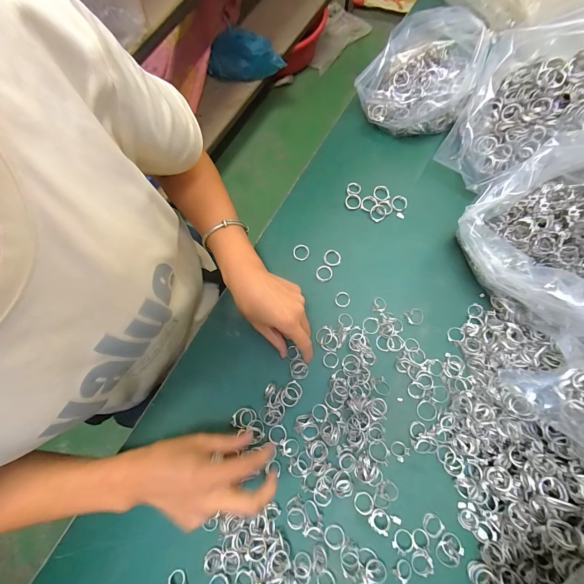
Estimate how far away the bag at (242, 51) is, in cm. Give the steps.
Edges: (208, 63), (286, 63)
Actual span ≈ 28.7 cm
Apparent span = 286 - 208 = 78 px
Focal length ≈ 280 px
Distance from the camera = focal length · actual span / apparent span = 280 · 28.7 / 78 = 103.0 cm
